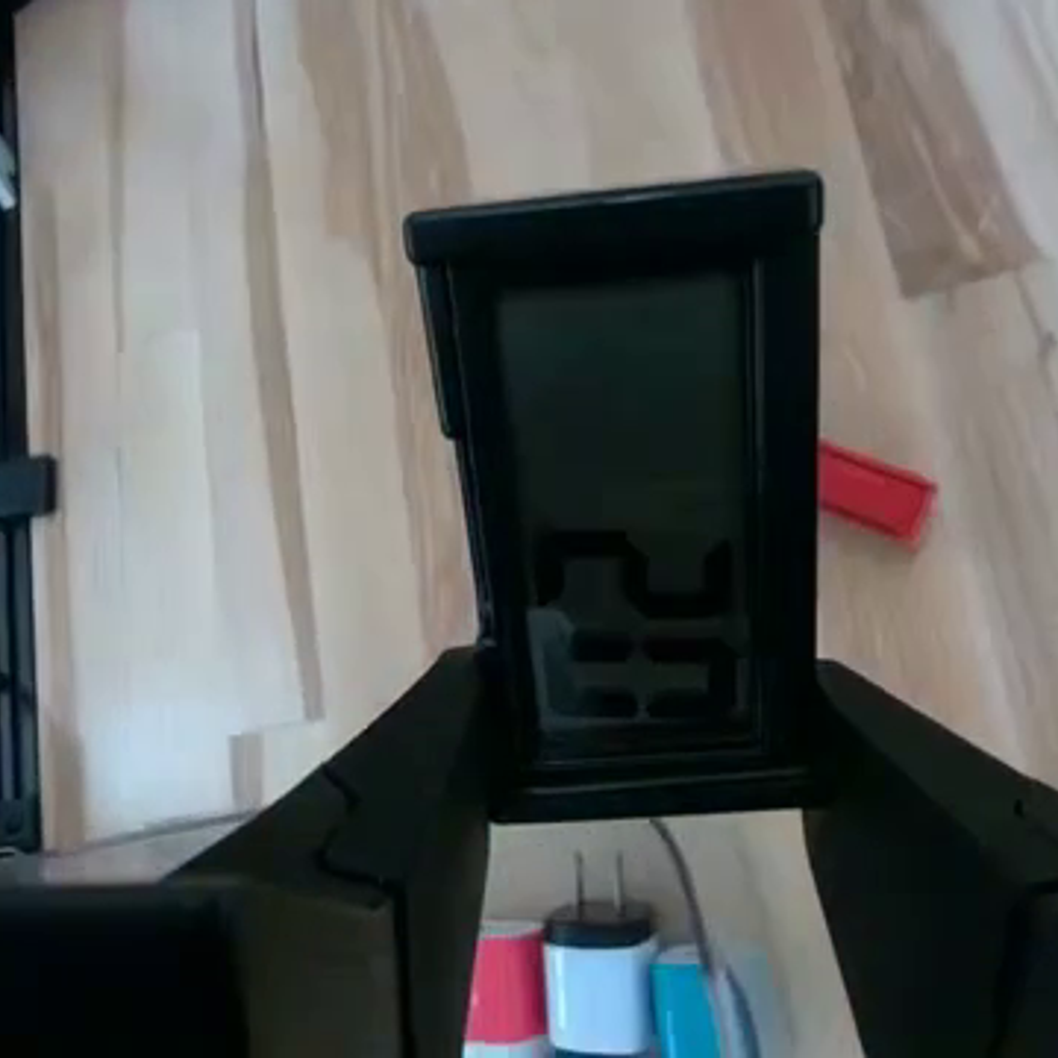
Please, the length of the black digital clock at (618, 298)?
61mm
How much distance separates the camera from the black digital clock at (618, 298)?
89mm
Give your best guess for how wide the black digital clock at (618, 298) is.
35mm
